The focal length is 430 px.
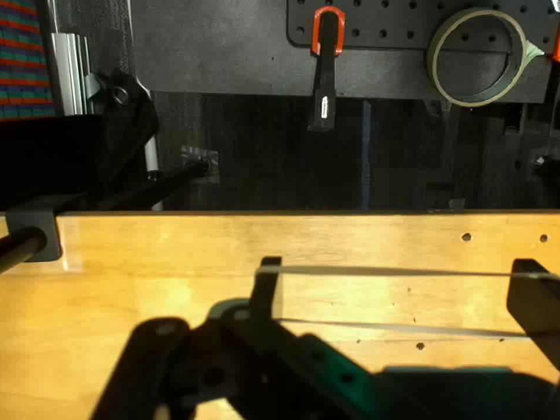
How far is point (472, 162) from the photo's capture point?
4.472 ft

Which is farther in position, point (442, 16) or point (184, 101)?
point (184, 101)

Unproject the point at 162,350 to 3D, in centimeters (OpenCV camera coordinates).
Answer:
(-2.7, 3.2, 10.1)

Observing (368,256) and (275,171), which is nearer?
(368,256)

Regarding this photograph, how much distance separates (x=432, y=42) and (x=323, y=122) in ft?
0.417

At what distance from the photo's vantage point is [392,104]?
133.7cm

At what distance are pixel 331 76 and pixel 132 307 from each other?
319 mm

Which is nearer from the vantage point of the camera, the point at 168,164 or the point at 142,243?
the point at 142,243

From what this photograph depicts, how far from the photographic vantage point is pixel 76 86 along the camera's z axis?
1353mm

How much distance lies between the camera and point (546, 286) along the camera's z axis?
0.422 ft

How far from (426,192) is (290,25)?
1.111 m

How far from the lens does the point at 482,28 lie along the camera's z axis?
38.8 cm

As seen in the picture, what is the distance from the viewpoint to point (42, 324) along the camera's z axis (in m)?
0.490

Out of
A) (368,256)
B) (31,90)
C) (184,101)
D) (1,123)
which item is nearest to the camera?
(368,256)

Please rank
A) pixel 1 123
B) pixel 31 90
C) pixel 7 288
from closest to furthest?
pixel 7 288, pixel 1 123, pixel 31 90

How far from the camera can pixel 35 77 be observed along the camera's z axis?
1178 mm

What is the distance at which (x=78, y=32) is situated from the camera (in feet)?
4.536

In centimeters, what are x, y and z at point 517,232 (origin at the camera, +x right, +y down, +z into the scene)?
(24.8, 2.4, 42.9)

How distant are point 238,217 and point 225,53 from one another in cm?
16.3

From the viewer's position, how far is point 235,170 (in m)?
1.446

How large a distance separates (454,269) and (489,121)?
42.01 inches

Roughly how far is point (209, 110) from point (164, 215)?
100.9 centimetres

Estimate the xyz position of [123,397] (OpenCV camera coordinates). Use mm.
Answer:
(-31, 37, 87)
